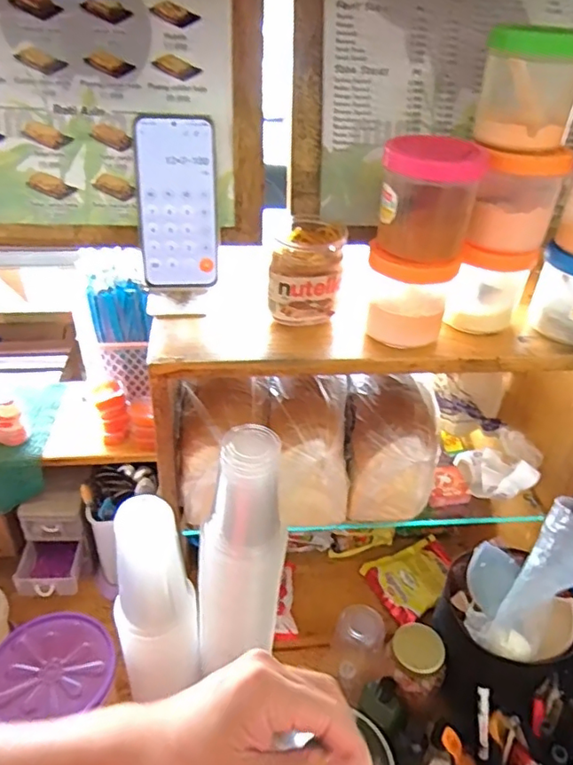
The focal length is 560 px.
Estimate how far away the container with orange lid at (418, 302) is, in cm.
56.9
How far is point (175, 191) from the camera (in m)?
0.553
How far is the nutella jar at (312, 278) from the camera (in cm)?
58.4
